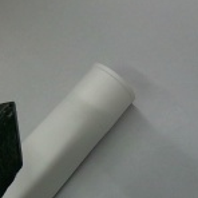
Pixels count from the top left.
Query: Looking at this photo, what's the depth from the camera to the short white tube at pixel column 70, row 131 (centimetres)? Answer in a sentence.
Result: Looking through the camera, the short white tube at pixel column 70, row 131 is about 11.9 centimetres away.
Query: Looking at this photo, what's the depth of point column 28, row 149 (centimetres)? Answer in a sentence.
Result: Looking through the camera, point column 28, row 149 is about 12.0 centimetres away.
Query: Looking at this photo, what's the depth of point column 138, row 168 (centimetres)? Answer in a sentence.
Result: Looking through the camera, point column 138, row 168 is about 12.2 centimetres away.
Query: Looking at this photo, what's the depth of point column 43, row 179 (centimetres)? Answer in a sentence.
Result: Looking through the camera, point column 43, row 179 is about 11.6 centimetres away.
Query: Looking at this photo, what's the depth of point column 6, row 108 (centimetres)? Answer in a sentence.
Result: Looking through the camera, point column 6, row 108 is about 8.4 centimetres away.
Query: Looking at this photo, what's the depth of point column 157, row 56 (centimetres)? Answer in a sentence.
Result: Looking through the camera, point column 157, row 56 is about 14.8 centimetres away.
